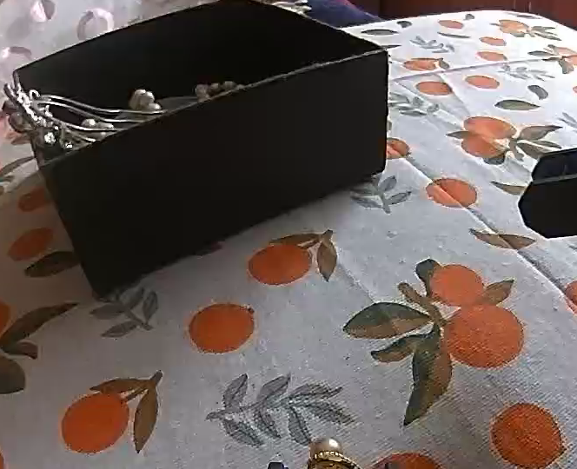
> does the point at [372, 367] exceed 34 cm in distance from the camera
(Y/N)
N
> Is the point at [536, 120] or is the point at [157, 355] the farther one from the camera? Answer in a sentence.
Of the point at [536, 120] and the point at [157, 355], the one farther from the camera is the point at [536, 120].
> Tell me how far it is between the point at [528, 347] and the orange-print bedspread at pixel [250, 390]. Answer in a sentence.
The vector from the point at [528, 347] to the orange-print bedspread at pixel [250, 390] has a length of 8.5 cm.
> Let me know whether the orange-print bedspread at pixel [250, 390] is farther from the camera than 6.5 cm. (Y/N)
Y
